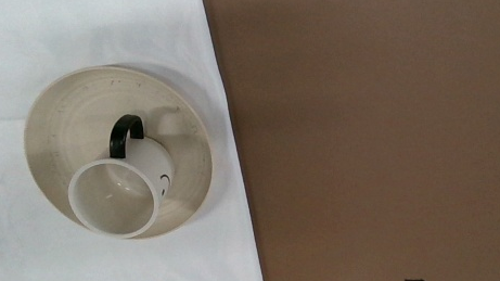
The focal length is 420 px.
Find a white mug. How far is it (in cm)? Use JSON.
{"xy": [116, 193], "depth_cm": 52.1}
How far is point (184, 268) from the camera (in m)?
0.581
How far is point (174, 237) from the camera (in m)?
0.565
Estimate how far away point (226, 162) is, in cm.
52.8
